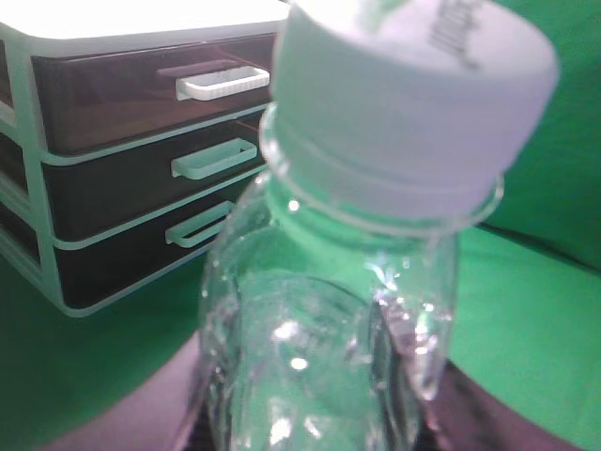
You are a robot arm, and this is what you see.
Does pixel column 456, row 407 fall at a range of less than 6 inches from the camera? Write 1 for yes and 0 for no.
1
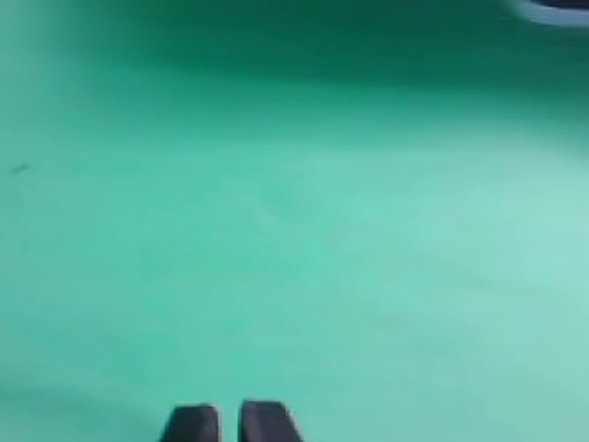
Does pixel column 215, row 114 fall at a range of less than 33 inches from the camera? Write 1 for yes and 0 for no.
1
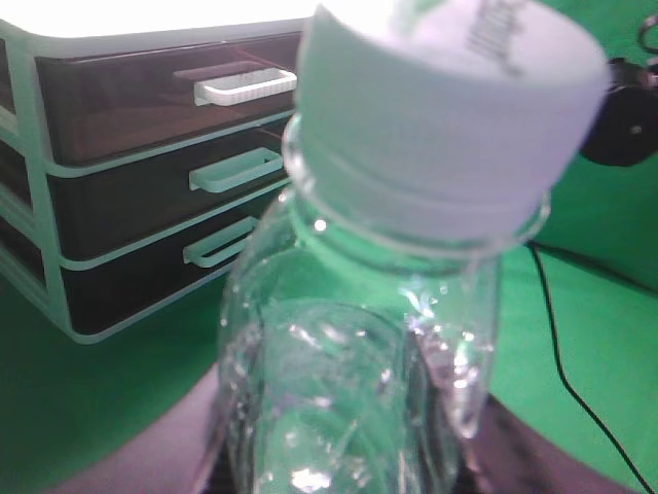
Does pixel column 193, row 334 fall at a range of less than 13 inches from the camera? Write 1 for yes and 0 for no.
0
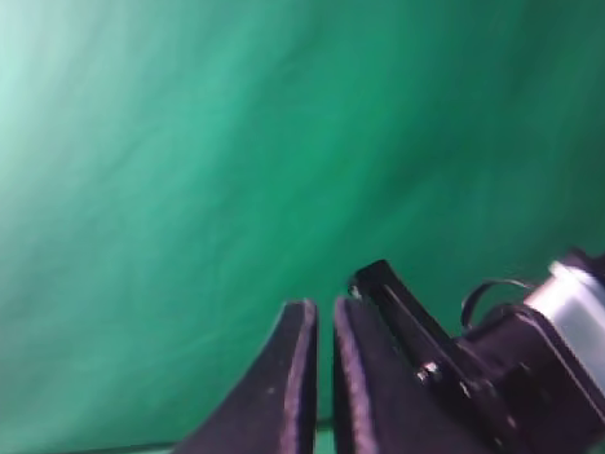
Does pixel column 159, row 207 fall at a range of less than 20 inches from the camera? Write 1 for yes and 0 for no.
0
